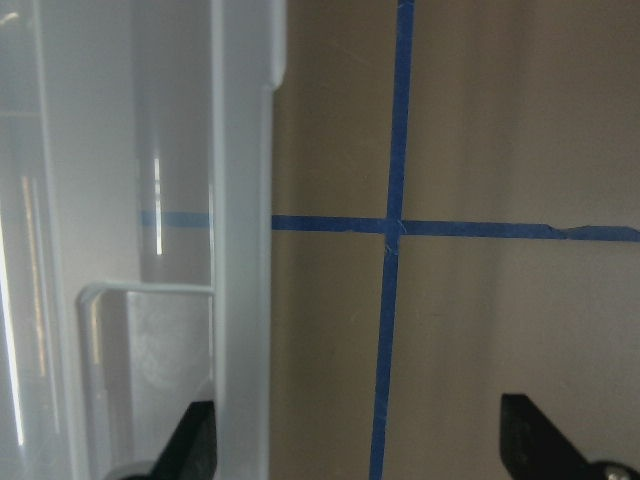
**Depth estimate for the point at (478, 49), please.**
28.2 cm

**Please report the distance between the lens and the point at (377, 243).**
30.8 cm

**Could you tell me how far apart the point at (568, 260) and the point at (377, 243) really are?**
12.8 cm

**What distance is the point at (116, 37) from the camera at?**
28.3 cm

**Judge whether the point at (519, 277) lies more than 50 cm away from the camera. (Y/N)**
N

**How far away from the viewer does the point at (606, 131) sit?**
29.1 cm

